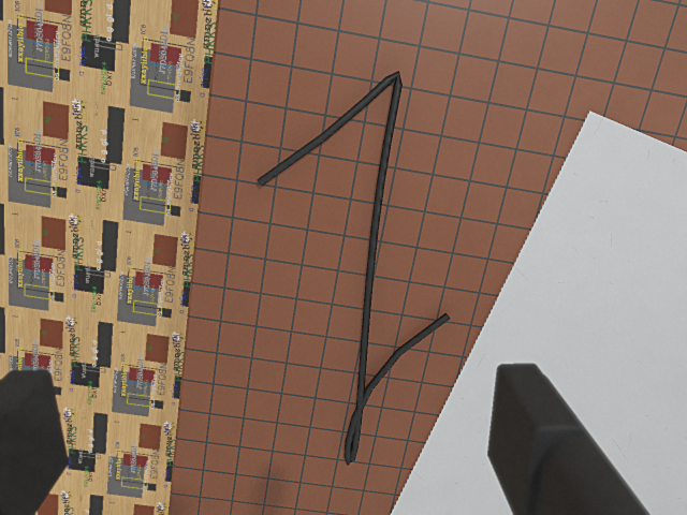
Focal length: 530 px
Depth comparison of the point at x=91, y=226 and the point at x=421, y=341: the farther is the point at x=91, y=226.
Straight-line distance, the point at x=421, y=341 to the point at x=88, y=150: 87.4 cm.
When the point at x=59, y=117 and the point at x=503, y=354 are compared by camera distance, the farther is the point at x=59, y=117.
When the point at x=88, y=150 and the point at x=595, y=179 are compared by distance to the camera, the closer is the point at x=595, y=179.
The point at x=94, y=308 appears at a camera distance of 107.7 cm.
The direct distance between the point at x=503, y=354 and the point at x=94, y=308 works out to 95.7 cm.
